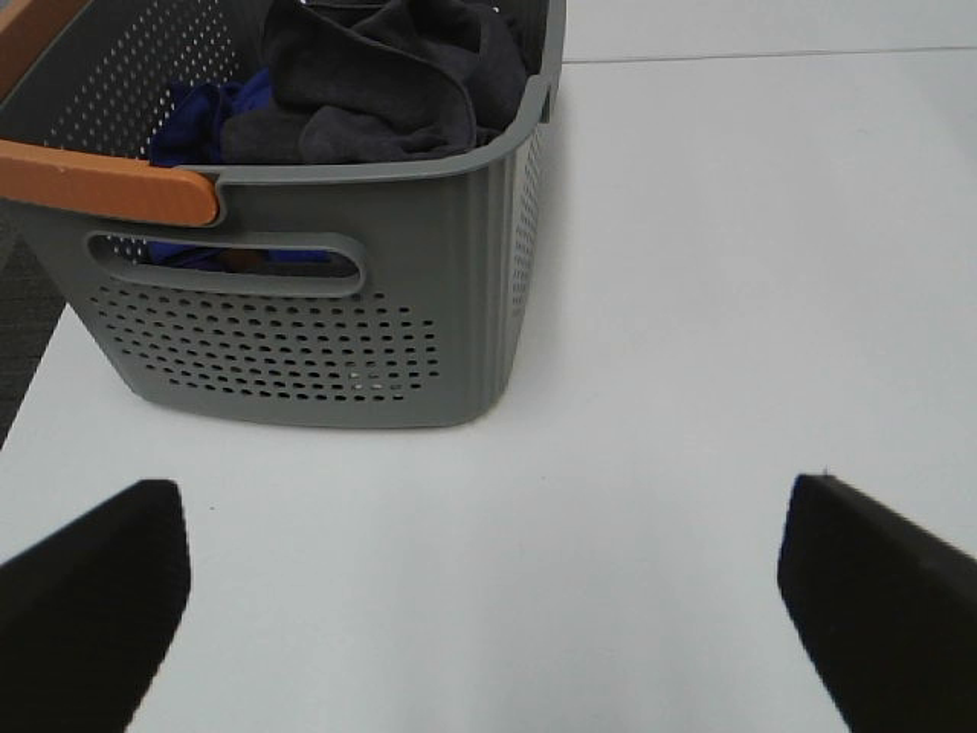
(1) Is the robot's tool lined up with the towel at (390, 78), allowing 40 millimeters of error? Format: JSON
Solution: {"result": false}
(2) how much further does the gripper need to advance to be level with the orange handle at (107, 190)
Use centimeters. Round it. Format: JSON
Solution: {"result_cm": 19}
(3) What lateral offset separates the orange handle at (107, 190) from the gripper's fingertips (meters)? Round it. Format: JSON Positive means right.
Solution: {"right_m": -0.14}
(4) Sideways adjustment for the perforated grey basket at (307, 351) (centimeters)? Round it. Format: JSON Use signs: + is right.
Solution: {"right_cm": -9}
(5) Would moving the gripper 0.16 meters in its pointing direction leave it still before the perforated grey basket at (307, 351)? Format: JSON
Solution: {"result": true}
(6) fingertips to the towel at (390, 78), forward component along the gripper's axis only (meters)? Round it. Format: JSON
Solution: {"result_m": 0.37}
